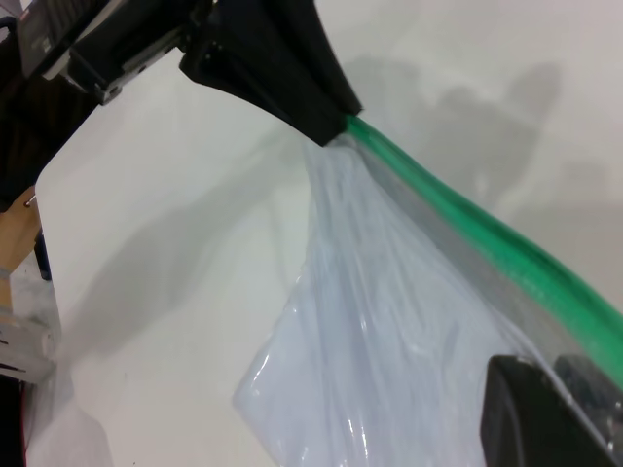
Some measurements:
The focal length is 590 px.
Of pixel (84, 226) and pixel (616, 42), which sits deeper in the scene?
pixel (84, 226)
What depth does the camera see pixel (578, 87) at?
13.5 inches
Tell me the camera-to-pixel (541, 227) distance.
12.7 inches
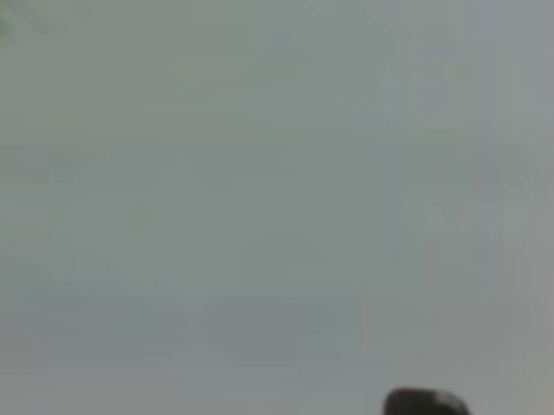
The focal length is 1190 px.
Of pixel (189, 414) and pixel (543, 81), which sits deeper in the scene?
pixel (543, 81)
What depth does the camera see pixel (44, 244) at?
20.3 inches
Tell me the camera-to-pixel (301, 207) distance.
20.9 inches
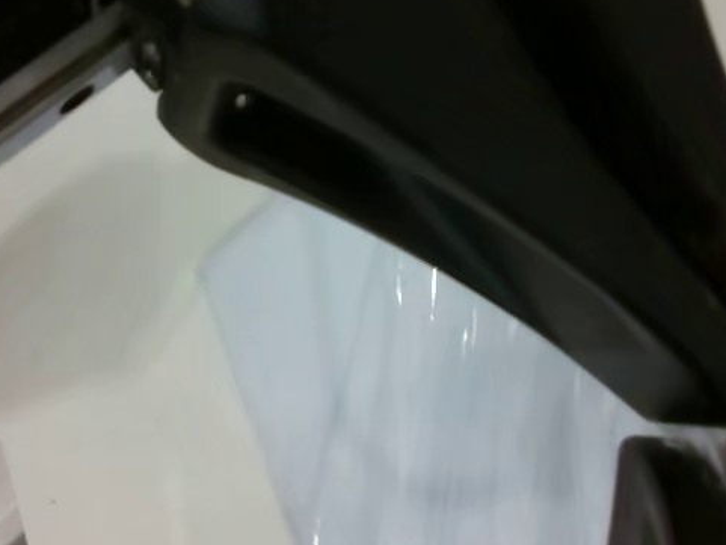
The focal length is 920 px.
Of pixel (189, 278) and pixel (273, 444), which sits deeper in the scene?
pixel (189, 278)
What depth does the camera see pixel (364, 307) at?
13.6 inches
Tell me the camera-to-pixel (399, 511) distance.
12.3 inches
